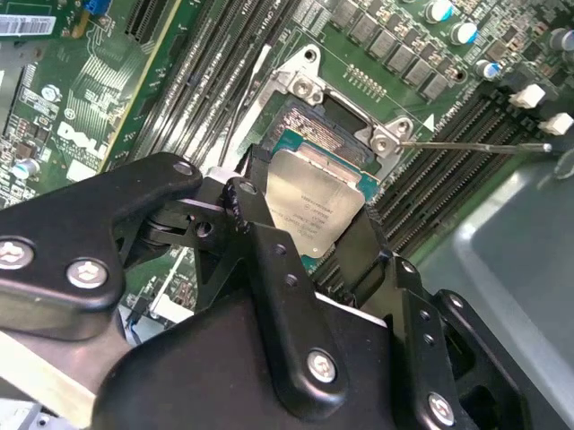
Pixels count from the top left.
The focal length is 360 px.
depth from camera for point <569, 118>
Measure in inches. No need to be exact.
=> That's 6 inches.
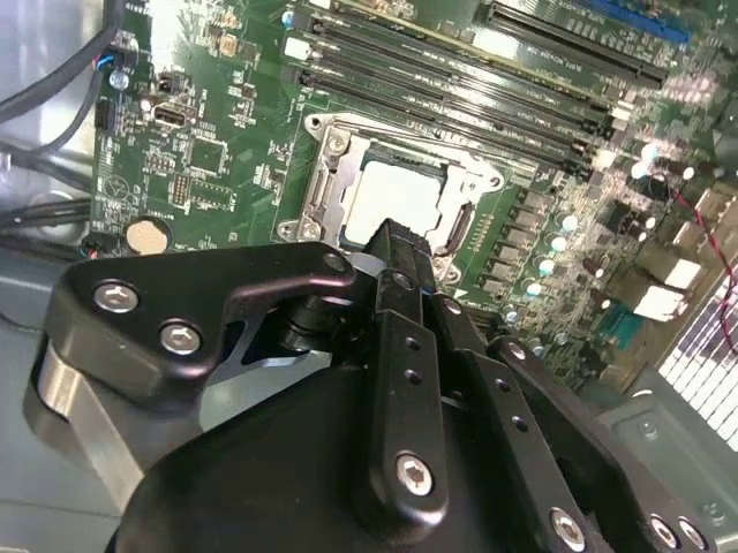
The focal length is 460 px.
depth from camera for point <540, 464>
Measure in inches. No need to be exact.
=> That's 3 inches.
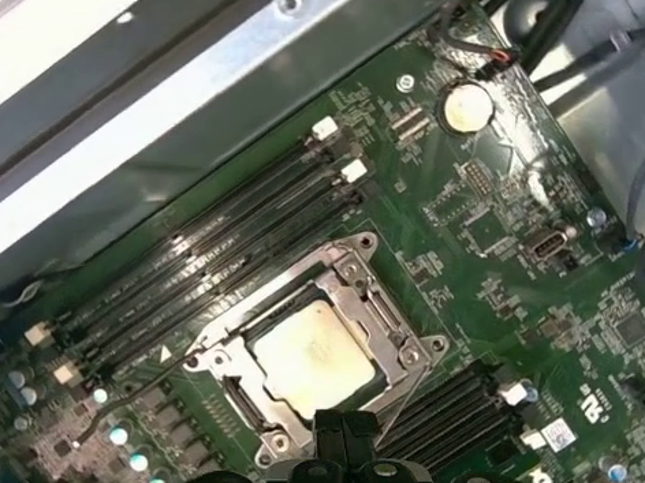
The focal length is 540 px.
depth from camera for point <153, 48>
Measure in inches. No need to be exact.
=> That's 3 inches.
